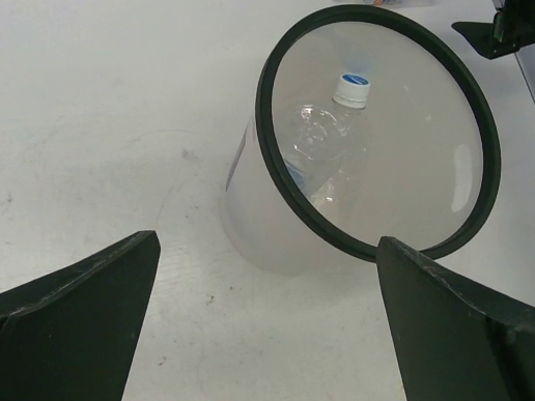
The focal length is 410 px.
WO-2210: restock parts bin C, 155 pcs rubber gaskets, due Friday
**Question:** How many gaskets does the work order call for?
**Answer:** 155 pcs

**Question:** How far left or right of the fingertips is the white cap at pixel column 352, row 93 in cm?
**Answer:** Approximately 6.6 cm to the right.

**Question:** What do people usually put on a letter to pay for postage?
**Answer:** A stamp

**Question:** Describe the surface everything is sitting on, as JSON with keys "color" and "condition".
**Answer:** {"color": "white", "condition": "scuffed, with small dark marks"}

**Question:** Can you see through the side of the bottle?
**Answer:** Yes, it's clear

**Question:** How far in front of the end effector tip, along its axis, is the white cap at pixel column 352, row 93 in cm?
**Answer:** Something like 22.1 cm.

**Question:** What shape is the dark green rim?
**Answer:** The rim is round, and looks like an oval from this angle.

